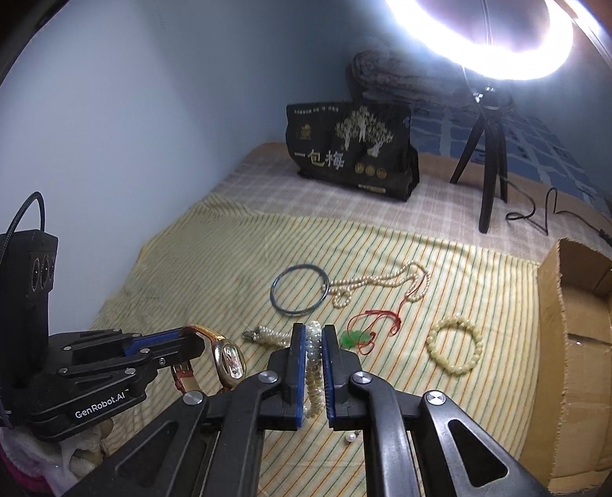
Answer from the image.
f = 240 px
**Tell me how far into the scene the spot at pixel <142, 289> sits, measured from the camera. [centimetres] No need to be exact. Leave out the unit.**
34

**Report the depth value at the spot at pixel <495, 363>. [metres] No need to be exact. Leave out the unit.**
0.15

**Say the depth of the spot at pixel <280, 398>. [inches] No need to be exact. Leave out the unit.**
3

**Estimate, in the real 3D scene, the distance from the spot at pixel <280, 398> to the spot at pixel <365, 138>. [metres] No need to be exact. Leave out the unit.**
0.35

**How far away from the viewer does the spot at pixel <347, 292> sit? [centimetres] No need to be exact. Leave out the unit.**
26

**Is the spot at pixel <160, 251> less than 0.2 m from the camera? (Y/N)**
N.

